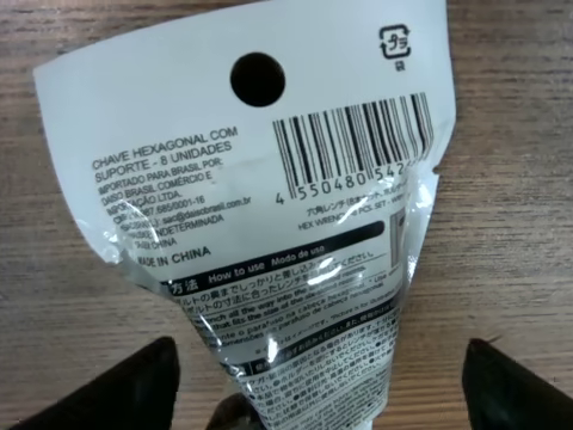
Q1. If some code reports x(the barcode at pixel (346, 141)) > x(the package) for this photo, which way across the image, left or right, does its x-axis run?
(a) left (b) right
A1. (b)

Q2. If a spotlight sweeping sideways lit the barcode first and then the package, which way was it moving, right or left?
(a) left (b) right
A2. (a)

